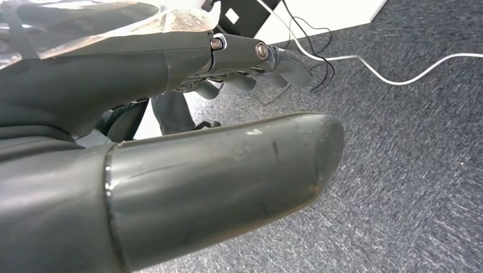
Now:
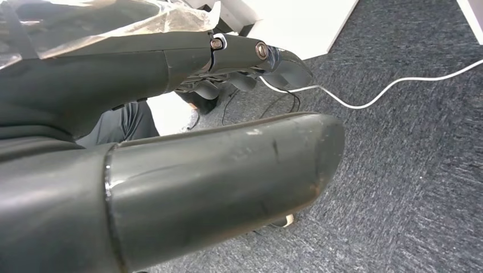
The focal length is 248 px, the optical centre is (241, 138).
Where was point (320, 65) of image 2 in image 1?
[360, 35]
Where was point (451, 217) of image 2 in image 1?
out of view
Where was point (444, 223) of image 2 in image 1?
[481, 214]
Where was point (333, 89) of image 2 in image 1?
[372, 62]
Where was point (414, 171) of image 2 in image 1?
[455, 156]
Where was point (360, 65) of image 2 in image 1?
[407, 37]
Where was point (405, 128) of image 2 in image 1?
[451, 109]
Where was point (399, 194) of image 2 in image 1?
[433, 178]
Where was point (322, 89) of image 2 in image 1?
[360, 61]
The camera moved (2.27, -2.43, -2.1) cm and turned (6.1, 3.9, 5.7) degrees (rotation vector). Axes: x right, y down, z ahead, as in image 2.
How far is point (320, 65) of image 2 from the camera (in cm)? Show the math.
In image 1: (360, 35)
Lens distortion: small
With the camera's turn undone = (360, 35) rotated by (-6.1, -3.9, -5.7) degrees = (327, 57)
Disparity in y = 57 - 65 = -8 px, too small to triangulate
Estimated depth ≈ 98.7 cm
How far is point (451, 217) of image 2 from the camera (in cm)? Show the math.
In image 1: out of view, so can't triangulate
Estimated depth ≈ 48.3 cm
